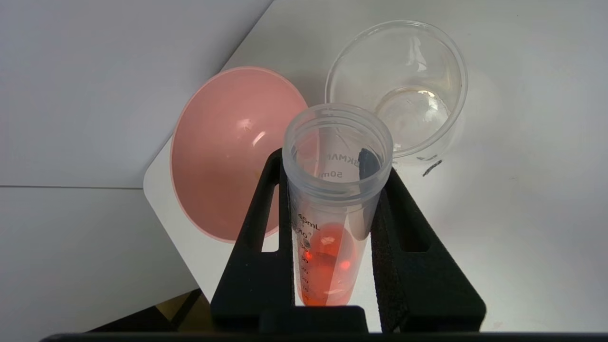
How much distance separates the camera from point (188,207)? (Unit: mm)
280 mm

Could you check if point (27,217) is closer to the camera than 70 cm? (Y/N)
Y

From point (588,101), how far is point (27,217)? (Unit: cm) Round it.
54 cm

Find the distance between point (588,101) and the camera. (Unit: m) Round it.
0.22 m

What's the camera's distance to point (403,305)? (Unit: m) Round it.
0.07 m

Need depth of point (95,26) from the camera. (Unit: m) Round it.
0.25 m

